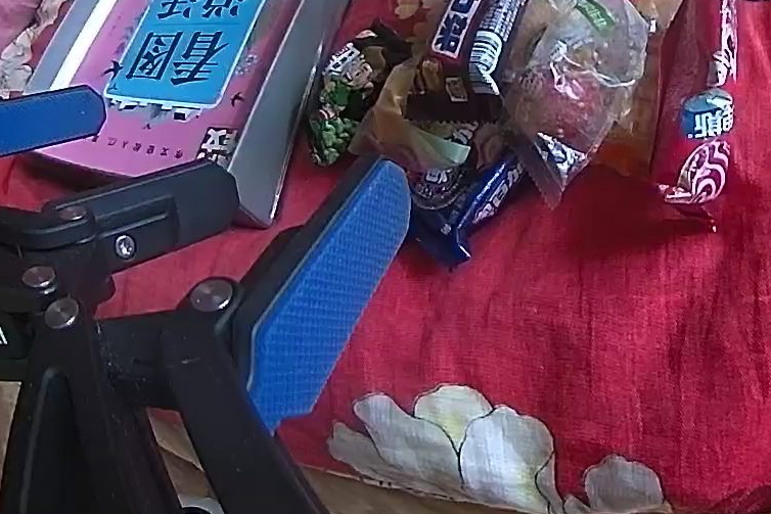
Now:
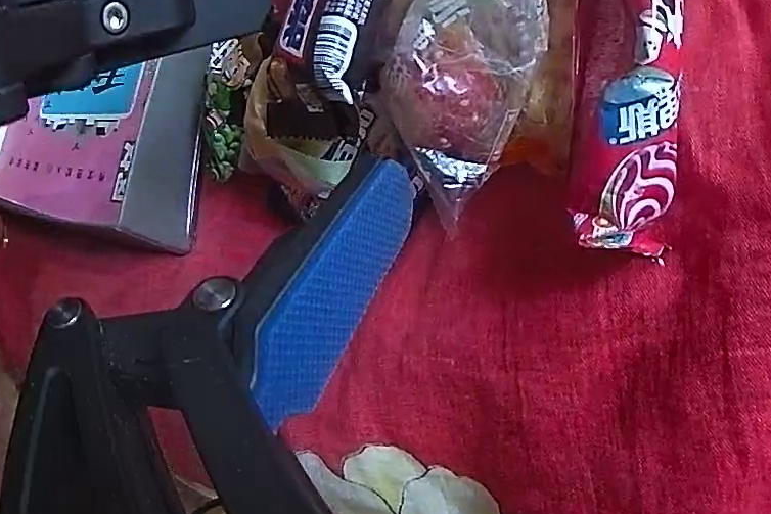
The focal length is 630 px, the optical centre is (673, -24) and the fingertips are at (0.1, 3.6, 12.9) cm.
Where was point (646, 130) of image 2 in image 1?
[714, 130]
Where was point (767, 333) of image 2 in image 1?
out of view
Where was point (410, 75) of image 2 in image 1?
[544, 79]
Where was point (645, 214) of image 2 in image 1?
[707, 190]
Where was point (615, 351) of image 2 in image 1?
[669, 301]
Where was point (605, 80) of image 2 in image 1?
[684, 97]
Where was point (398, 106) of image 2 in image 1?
[528, 103]
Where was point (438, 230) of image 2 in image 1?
[533, 205]
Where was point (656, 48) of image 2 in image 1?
[723, 77]
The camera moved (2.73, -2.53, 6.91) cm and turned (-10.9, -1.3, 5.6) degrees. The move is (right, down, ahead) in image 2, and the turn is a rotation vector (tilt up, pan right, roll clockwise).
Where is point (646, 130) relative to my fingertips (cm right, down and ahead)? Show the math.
Same point in image 1: (714, 130)
Lens distortion: small
Corrected for the turn = (714, 130) rotated by (10.9, 1.3, -5.6) degrees = (736, 2)
Shift in y = 2 - 130 = -128 px
Pixels from centre = 2 - (-24) = 26 px
Depth = (focal length · move down - pixels from centre · move ahead) / shift = (630 · (-2.53) - 26 · 6.91) / (-128) = (-1593.9 - 179.66) / (-128) = -1773.56 / (-128) = 13.9 cm
Right of the camera = (x - centre x) · depth / focal length = (646 - 673) · 13.9 / 630 = -0.6 cm
Down from the camera = (y - centre y) · depth / focal length = (130 - (-24)) · 13.9 / 630 = 3.4 cm
Offset = (right, down, depth) - fingertips = (-0.6, 3.4, 13.9) - (0.1, 3.6, 12.9) = (-0.7, -0.2, 1.0) cm
Would closing now pinch that exact spot? maybe
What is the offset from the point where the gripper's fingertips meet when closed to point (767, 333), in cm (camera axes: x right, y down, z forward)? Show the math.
Same point in image 1: out of view, so can't triangulate
Estimated depth ≈ 13.1 cm
Right of the camera ≈ 2.2 cm
Down from the camera ≈ 8.5 cm
Offset = (right, down, depth) - fingertips = (2.2, 8.5, 13.1) - (0.1, 3.6, 12.9) = (2.1, 4.9, 0.2) cm
Would closing now pinch that exact spot? no
